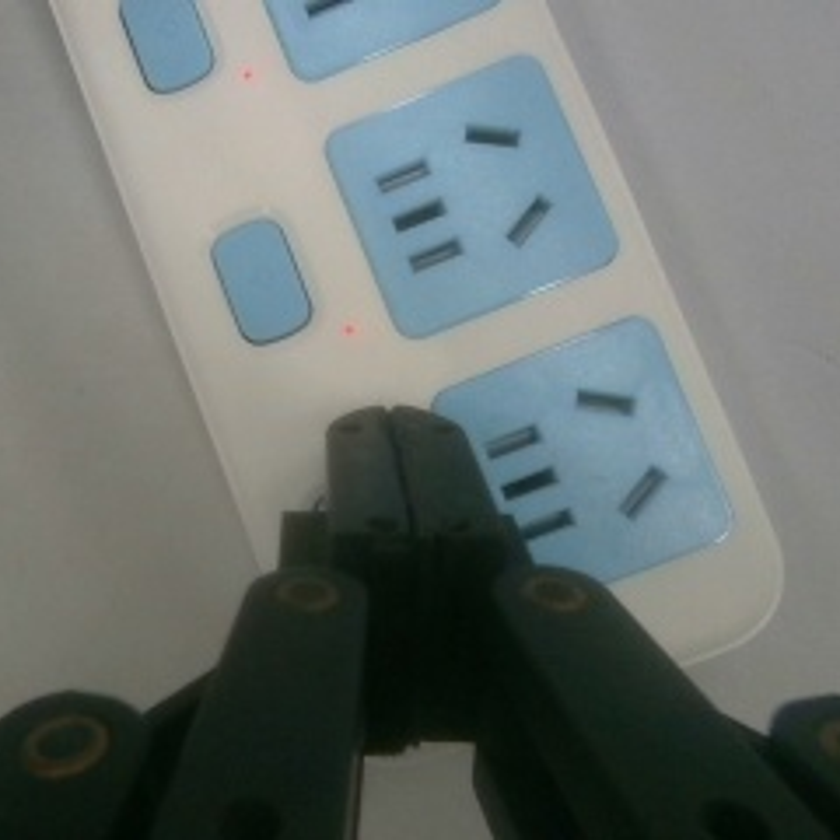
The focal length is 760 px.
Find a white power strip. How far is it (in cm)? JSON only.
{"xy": [390, 232], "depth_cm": 11.1}
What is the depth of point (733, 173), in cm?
13.6
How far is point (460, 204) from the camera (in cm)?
11.0
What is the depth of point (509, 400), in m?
0.109
